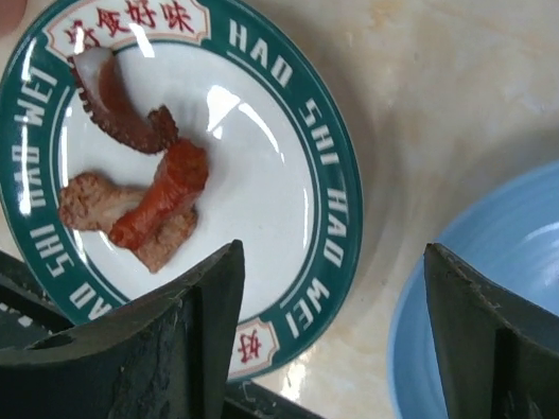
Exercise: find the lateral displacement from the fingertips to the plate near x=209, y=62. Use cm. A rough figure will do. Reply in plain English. The side-to-side move that centers the gripper on the plate near x=209, y=62 is 6 cm left.
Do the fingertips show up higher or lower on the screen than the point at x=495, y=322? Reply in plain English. In the camera image, the fingertips appear higher than the point at x=495, y=322.
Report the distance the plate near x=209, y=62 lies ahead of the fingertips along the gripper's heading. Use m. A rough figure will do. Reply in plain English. Along where the gripper points, the separation between its tips and the plate near x=209, y=62 is 0.10 m.
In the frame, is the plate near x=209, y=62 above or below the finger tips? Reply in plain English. In the frame, the plate near x=209, y=62 is above the finger tips.
